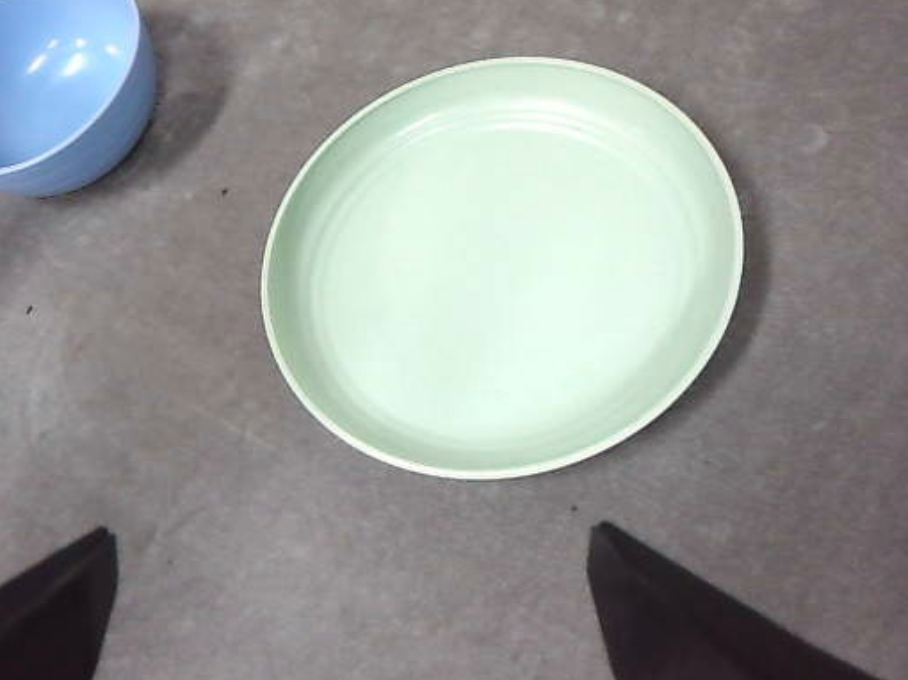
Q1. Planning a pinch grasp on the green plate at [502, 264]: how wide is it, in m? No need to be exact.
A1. Best guess: 0.20 metres.

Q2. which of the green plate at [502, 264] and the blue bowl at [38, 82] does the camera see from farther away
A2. Farther: the blue bowl

